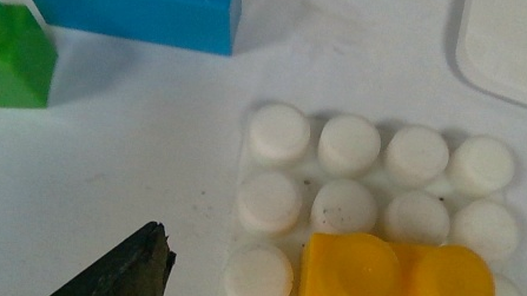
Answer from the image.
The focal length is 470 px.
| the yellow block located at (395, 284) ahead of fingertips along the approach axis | 1.3 inches |
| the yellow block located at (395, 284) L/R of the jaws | Right |
